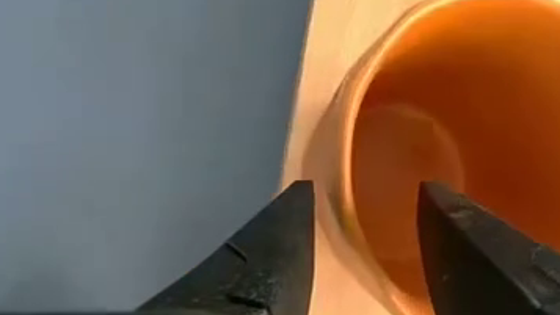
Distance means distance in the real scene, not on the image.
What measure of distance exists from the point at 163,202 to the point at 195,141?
0.105 ft

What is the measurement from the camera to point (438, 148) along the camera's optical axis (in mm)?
203

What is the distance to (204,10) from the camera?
257 mm

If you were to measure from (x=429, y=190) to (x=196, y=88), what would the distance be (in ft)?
0.57

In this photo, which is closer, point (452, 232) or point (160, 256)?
point (452, 232)

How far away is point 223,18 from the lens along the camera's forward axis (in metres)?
0.26

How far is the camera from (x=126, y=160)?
24.6 centimetres

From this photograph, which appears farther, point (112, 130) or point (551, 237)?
point (112, 130)

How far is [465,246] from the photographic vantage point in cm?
8.0

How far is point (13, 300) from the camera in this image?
0.771 feet

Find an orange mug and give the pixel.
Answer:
(520, 140)

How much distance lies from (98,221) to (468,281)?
0.20 metres

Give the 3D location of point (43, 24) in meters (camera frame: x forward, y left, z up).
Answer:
(0.247, 0.110, 0.063)

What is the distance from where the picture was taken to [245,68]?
0.844ft

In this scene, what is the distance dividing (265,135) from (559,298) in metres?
0.20

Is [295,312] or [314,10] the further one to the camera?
[314,10]

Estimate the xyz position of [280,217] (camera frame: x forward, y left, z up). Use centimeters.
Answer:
(8.6, 0.0, -1.0)

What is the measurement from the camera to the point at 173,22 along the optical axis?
0.26m
